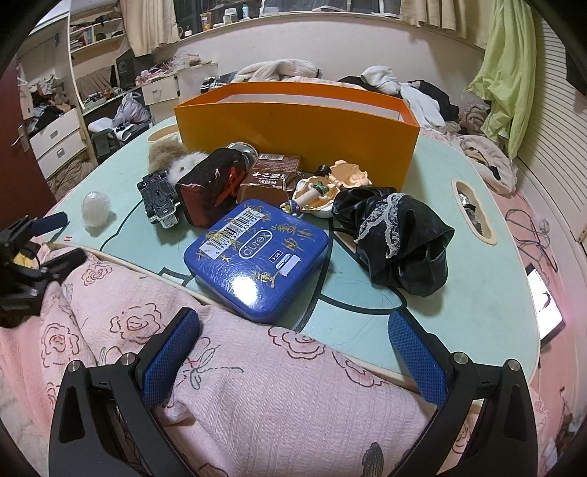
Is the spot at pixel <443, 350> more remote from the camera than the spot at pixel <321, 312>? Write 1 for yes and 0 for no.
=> 0
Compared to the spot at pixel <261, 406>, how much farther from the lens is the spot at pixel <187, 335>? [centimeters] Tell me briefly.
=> Looks like 2.1 cm.
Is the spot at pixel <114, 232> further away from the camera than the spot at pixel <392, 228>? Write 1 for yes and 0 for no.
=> 1
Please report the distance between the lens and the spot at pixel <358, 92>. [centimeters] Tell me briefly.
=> It's about 22.1 cm away.
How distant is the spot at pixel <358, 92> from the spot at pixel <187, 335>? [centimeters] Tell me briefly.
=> 29.2 cm or so.
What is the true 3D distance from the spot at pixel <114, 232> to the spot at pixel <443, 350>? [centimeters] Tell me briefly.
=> Straight line: 24.4 cm.
